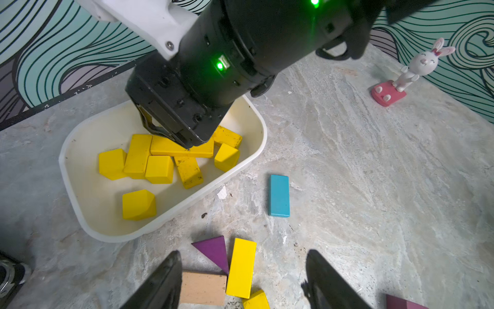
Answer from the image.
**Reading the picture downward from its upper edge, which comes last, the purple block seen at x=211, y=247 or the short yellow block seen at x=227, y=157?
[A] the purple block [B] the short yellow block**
[A]

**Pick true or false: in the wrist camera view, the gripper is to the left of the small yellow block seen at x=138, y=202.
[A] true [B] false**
[B]

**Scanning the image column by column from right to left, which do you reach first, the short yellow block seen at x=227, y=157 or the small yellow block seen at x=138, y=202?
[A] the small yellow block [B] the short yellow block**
[B]

